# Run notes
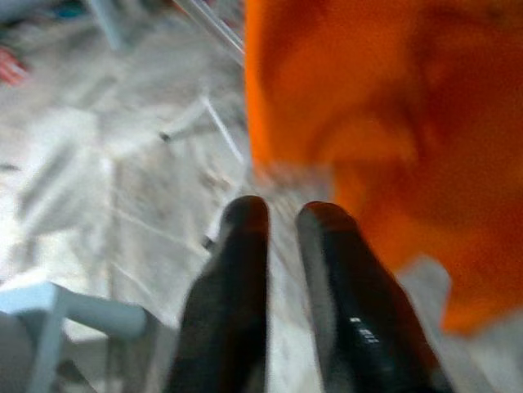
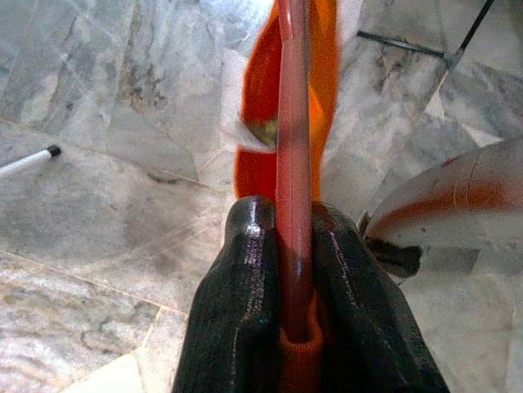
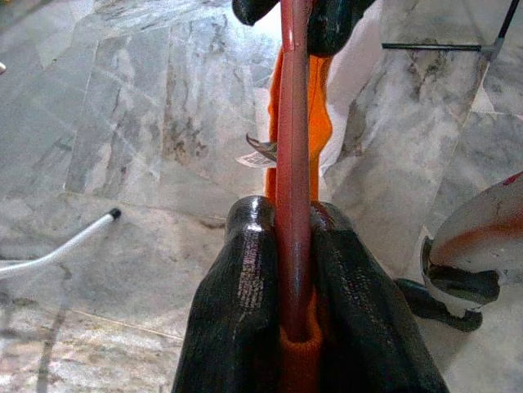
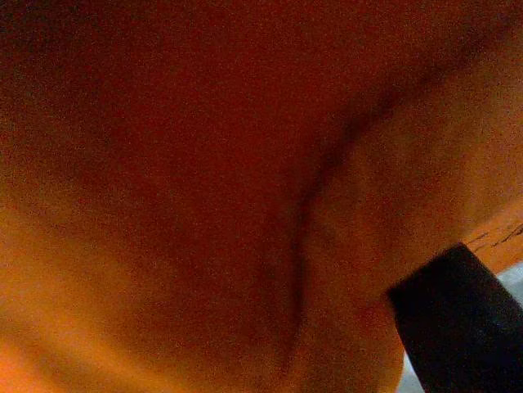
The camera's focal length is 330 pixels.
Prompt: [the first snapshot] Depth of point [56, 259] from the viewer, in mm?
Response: Point [56, 259] sits about 937 mm away.

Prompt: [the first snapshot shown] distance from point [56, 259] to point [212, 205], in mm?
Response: Best guess: 467 mm.

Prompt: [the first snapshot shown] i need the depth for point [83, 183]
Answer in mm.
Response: That's 1080 mm.

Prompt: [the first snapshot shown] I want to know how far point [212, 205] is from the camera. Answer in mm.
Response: Close to 943 mm.

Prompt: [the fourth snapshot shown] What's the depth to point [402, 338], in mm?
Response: I'd say 72 mm.

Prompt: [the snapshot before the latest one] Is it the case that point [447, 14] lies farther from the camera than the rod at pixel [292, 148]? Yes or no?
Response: yes

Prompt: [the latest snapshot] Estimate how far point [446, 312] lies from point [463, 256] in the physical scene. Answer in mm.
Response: Straight line: 13 mm.

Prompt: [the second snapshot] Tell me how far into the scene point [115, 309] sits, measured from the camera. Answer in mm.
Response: Around 698 mm.

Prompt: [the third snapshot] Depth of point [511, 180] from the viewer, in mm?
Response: Maybe 315 mm.

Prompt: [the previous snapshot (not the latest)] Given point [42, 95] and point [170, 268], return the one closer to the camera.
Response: That would be point [170, 268].

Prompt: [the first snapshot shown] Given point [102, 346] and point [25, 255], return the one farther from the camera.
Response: Point [25, 255] is further away.

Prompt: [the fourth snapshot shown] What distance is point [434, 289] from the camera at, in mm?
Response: The camera is 68 mm from point [434, 289].

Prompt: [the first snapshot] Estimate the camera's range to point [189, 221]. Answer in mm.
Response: The depth is 929 mm.

